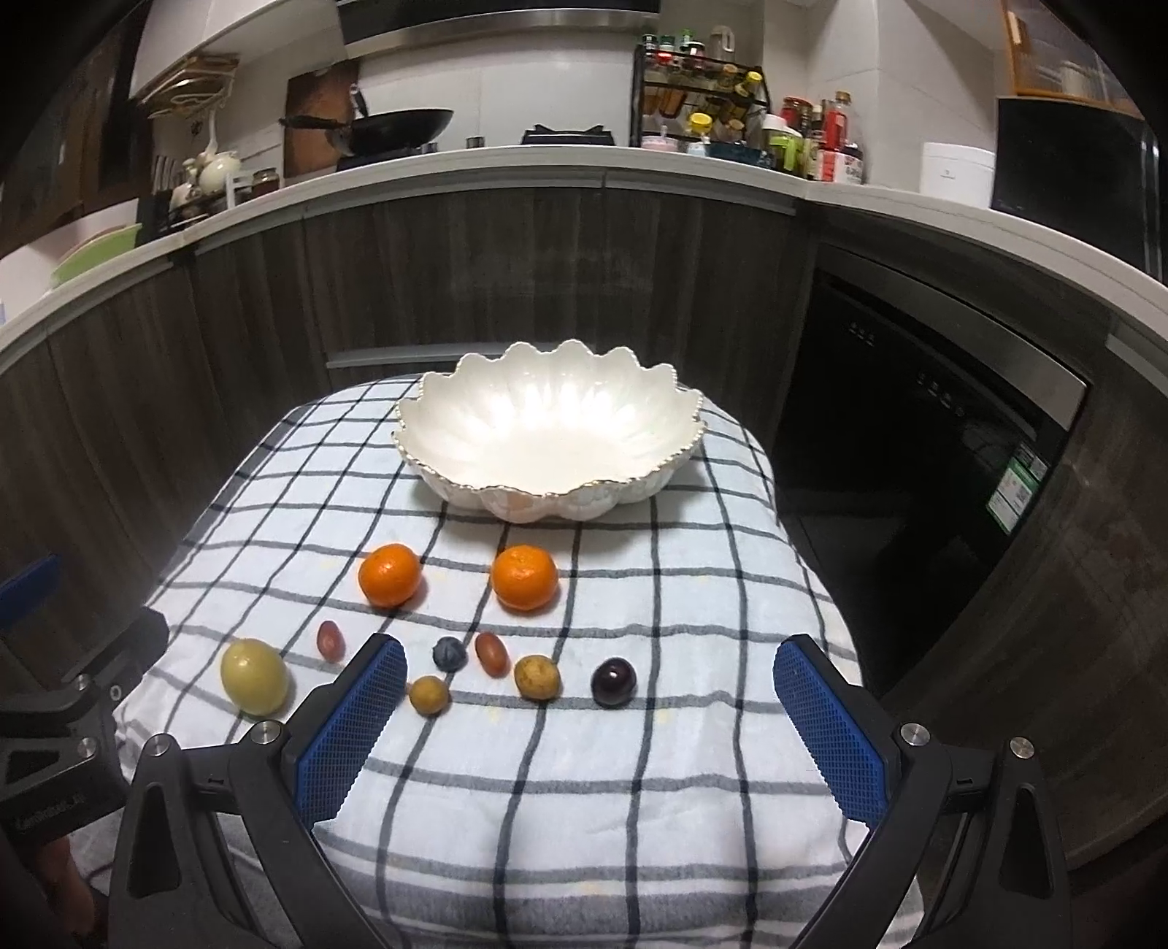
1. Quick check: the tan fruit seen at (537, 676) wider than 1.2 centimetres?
Yep.
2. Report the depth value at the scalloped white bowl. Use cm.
42.5 centimetres.
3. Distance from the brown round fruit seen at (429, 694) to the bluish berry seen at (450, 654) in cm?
3.2 centimetres.
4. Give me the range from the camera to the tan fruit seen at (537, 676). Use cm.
23.6 centimetres.
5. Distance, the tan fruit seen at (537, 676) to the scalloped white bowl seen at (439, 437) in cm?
27.6 centimetres.
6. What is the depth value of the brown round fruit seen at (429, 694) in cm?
22.6 centimetres.
